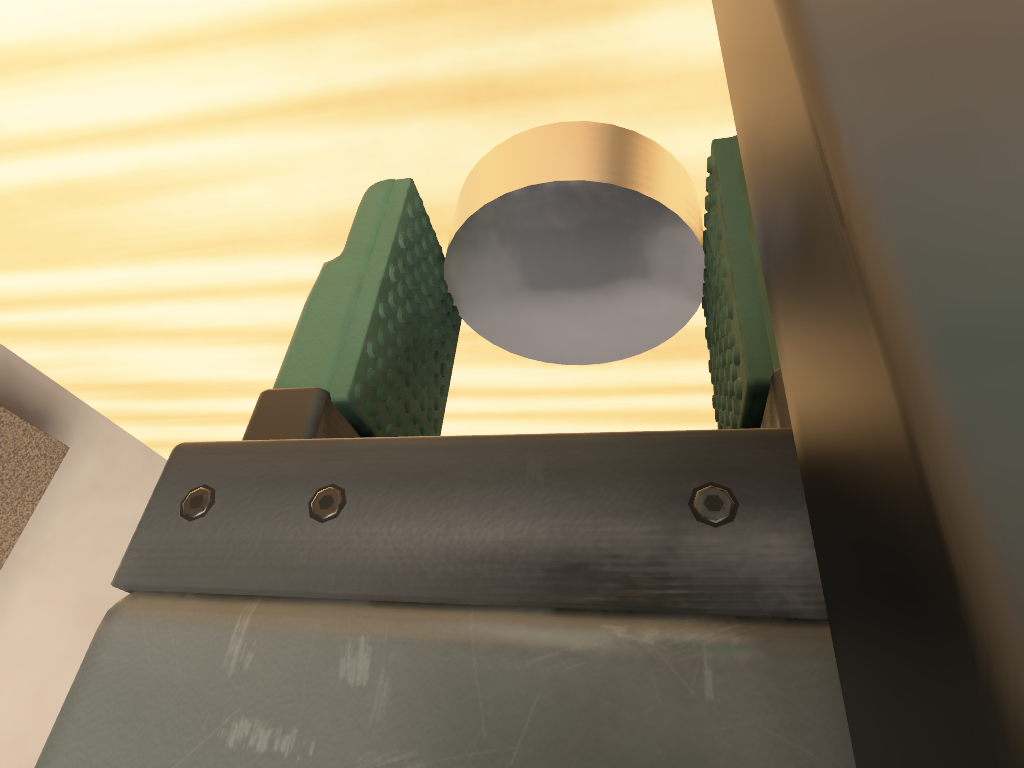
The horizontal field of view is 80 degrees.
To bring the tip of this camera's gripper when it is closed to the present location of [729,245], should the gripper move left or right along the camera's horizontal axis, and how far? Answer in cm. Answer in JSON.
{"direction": "right", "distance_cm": 2.1}

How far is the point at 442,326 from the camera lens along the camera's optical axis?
0.131 meters

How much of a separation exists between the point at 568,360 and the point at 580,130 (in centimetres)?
5.6

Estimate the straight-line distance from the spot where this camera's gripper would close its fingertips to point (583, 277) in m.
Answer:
0.009

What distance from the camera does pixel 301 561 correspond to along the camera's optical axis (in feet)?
0.222

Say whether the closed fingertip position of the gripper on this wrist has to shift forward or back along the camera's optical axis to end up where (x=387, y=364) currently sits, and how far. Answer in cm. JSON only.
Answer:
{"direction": "back", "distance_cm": 2.5}

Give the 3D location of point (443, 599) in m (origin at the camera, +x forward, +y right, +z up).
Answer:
(0.062, -0.007, -0.022)

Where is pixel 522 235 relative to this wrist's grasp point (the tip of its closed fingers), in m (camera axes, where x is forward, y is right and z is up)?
(-0.007, -0.010, -0.002)

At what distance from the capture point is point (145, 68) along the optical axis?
0.255 m

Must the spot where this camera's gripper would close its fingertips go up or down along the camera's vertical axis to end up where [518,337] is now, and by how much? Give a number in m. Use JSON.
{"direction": "down", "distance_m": 0.020}

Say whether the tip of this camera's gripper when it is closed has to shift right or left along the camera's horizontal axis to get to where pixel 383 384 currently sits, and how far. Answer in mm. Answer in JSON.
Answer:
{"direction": "left", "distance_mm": 33}

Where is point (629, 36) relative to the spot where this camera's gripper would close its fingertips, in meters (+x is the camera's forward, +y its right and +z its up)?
(0.099, 0.032, 0.098)

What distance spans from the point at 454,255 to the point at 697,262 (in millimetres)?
49

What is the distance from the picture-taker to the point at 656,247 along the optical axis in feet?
0.391

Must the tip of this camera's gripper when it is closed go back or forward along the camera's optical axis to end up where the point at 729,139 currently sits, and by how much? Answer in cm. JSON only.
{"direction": "back", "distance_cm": 2.3}

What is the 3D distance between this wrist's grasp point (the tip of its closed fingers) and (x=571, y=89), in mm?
147

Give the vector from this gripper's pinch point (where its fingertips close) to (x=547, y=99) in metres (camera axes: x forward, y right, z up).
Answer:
(0.122, 0.003, 0.086)

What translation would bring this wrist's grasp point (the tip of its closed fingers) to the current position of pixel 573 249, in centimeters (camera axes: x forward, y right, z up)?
(-0.5, 0.1, -0.4)

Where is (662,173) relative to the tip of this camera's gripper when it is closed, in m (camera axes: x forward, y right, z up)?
(-0.011, 0.017, 0.009)

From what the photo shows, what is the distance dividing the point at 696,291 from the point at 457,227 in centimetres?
5.2
